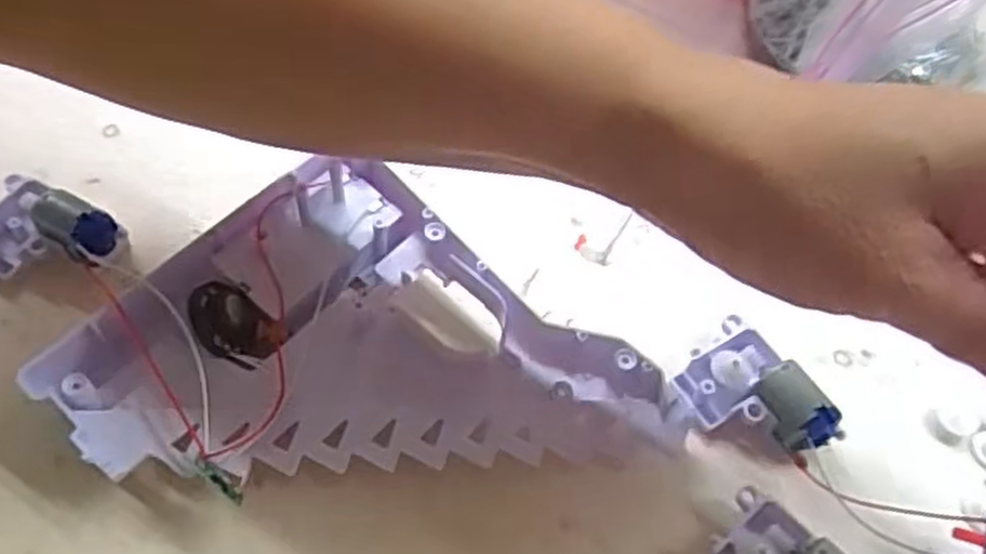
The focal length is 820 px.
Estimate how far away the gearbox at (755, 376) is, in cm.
27.0
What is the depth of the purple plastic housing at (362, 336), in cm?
27.4
